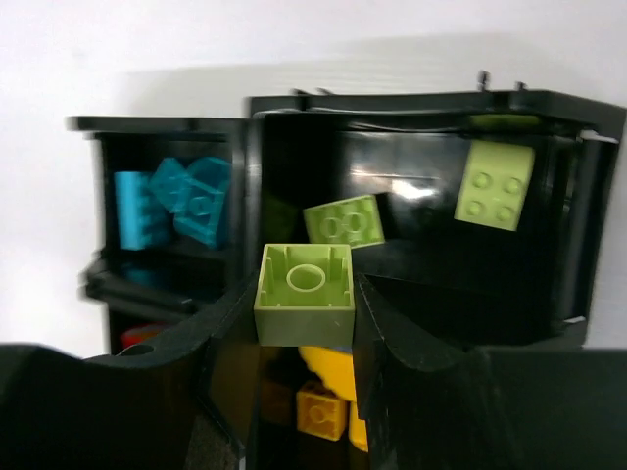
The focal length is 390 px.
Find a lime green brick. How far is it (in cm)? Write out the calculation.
Position in the image: (497, 175)
Opposite edges: (485, 225), (504, 144)
Apparent size = √((504 − 485)² + (225 − 144)²) = 83 px
True size ≈ 4.7 cm
Distance from the camera = focal length × true size / apparent size = 390 × 4.7 / 83 = 22.1 cm
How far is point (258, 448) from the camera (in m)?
0.239
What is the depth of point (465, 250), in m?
0.243
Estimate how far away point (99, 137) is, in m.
0.294
